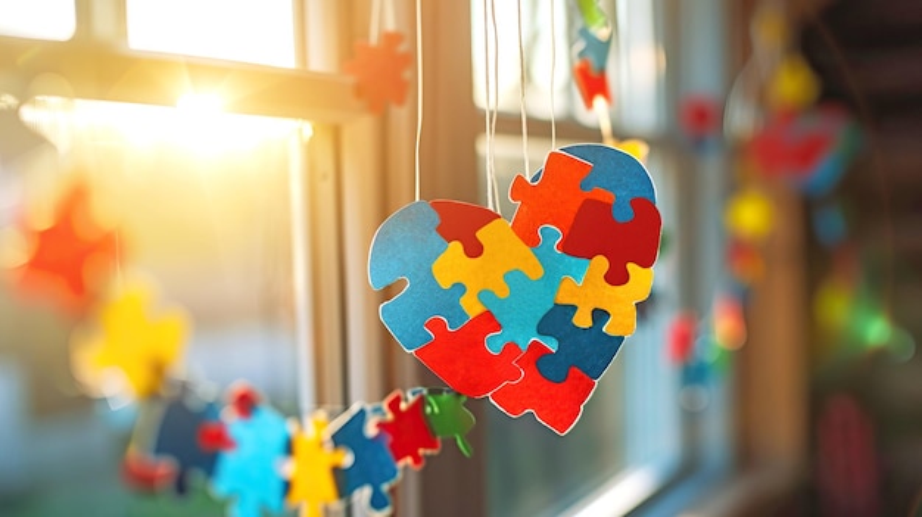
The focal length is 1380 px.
Between the green puzzle piece near <449, 419> and the blue puzzle piece near <414, 265>, the distance is 0.127 m.
The red puzzle piece near <69, 254> and the spot at <327, 106> are 0.178 m apart.
The distance from the camera to the red puzzle piece near <69, 254> comes out to 0.657 m.
Between the green puzzle piece near <449, 419> and the blue puzzle piece near <414, 265>, the greater distance from the camera belongs to the green puzzle piece.
From the look of it, the spot at <616, 198> is 0.619 m from the camera.
